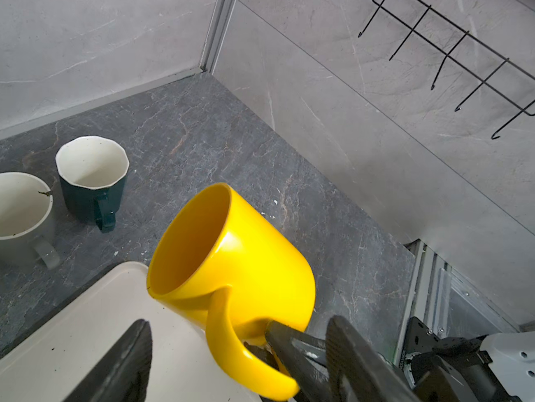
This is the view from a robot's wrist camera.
Dragging both straight at the camera, does the dark mug at (93, 163) reach it before the handle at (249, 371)?
no
Which wording, farther from or closer to, turns 'the dark mug at (93, 163) is ___ the lens than the yellow mug at (230, 273)' into an incorrect statement?
closer to
If the yellow mug at (230, 273) and the dark mug at (93, 163) swapped places, which way would the yellow mug at (230, 273) have to move across the image, right or left?
left
Which piece, left or right, would the dark mug at (93, 163) land in if the picture were sliced top to bottom at a point between the dark mug at (93, 163) and the handle?
left
